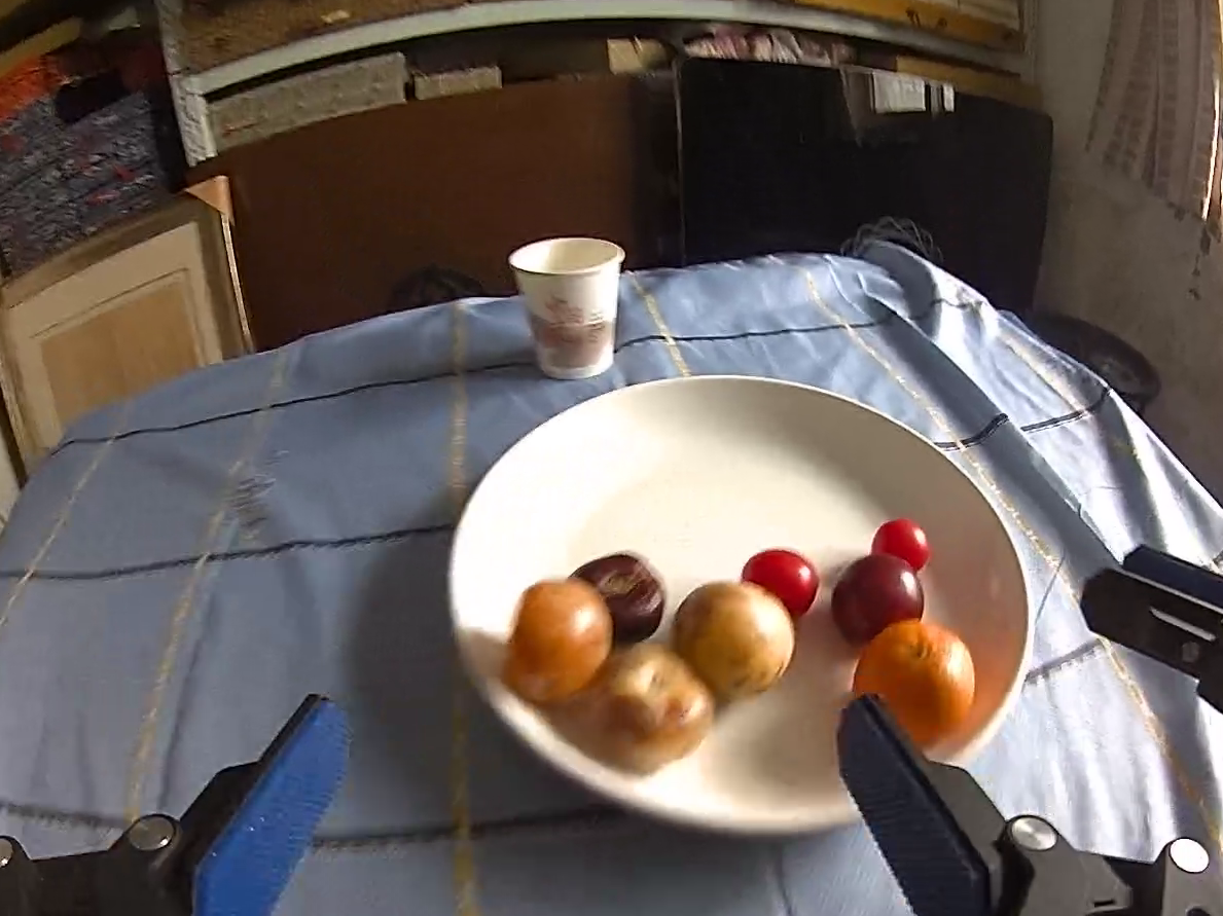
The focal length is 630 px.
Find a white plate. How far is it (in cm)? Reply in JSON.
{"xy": [705, 451], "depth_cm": 34.7}
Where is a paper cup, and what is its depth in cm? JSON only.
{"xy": [567, 305], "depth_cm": 38.7}
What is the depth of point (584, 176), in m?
1.072
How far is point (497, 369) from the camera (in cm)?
44.6
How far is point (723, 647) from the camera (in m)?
0.216
